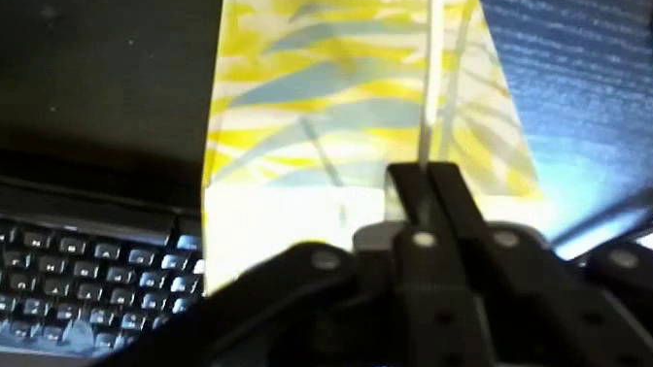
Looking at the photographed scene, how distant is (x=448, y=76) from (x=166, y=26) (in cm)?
13.9

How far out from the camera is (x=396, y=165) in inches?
6.61

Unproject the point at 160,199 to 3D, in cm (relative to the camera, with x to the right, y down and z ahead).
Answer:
(-9.2, 0.9, 39.4)

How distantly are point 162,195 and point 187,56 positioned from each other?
0.092 meters

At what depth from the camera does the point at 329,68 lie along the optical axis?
0.838 feet

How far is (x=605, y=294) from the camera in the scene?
0.107m

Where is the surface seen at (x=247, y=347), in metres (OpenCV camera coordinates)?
(-0.011, 0.023, 0.101)

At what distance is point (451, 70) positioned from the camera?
0.867ft

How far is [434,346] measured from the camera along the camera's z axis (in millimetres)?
94

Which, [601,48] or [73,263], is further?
[73,263]

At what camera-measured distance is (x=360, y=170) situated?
0.714ft

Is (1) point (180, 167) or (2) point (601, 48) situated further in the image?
(1) point (180, 167)

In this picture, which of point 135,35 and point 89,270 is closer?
point 135,35

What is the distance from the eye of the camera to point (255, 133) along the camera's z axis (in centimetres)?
22.9

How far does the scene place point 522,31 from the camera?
0.341 meters

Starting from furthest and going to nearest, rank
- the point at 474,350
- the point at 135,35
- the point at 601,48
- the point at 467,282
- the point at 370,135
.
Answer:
the point at 601,48
the point at 135,35
the point at 370,135
the point at 467,282
the point at 474,350

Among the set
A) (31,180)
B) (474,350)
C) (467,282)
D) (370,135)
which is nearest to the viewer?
(474,350)

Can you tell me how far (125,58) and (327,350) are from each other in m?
0.251

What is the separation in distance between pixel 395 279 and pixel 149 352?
0.042 m

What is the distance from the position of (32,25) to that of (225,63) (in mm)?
122

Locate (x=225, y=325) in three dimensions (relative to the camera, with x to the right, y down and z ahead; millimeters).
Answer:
(-15, 20, 103)

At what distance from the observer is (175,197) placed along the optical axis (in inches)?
15.67

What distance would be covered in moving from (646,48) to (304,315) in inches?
11.91
